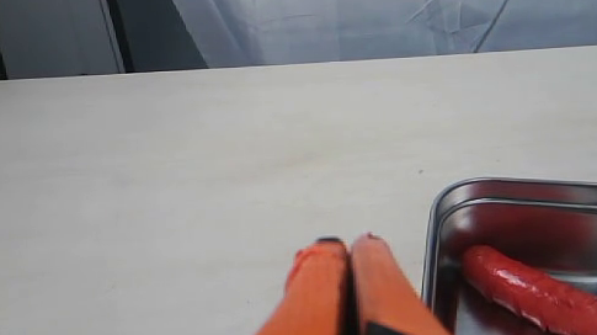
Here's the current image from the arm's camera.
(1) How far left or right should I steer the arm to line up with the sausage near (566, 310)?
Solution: right by 0.122 meters
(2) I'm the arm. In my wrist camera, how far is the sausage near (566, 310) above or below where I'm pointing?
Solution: down by 0.143 meters
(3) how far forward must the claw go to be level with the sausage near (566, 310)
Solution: 0.177 meters
